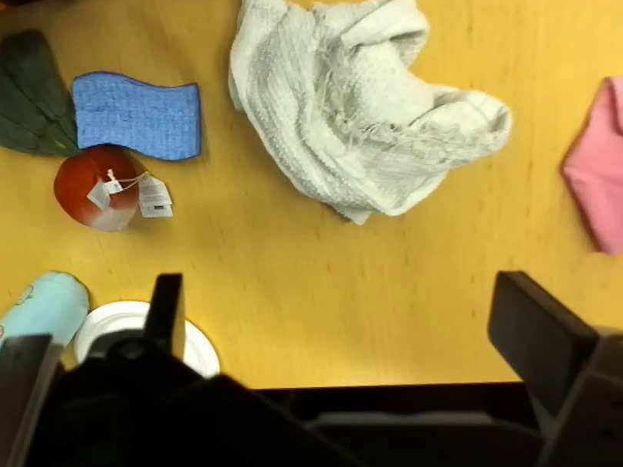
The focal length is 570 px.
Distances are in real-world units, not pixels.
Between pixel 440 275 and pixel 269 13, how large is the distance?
292mm

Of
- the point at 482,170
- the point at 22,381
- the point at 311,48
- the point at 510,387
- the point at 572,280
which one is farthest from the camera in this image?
the point at 510,387

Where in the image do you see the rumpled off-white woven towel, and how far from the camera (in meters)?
[356,110], 0.418 meters

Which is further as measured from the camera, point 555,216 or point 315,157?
point 555,216

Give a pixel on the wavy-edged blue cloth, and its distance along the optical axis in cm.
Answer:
(138, 116), 48.6 cm

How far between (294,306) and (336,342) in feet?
0.202

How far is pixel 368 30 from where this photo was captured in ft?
1.341

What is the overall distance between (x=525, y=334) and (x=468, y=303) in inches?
17.33

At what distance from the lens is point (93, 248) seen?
0.587m

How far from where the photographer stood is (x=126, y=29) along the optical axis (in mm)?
469

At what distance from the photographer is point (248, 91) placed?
0.447 meters

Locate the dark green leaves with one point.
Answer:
[20, 99]

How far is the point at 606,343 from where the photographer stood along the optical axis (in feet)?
0.417

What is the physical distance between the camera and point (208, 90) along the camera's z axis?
19.35 inches

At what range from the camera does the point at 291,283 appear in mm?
586

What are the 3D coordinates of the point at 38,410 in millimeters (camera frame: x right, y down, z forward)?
(-45, 30, 90)

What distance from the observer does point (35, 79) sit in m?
0.482

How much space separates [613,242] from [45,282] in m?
0.543

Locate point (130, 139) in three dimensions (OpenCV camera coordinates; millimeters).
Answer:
(-161, -85, 491)

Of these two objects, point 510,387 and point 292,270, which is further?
point 510,387
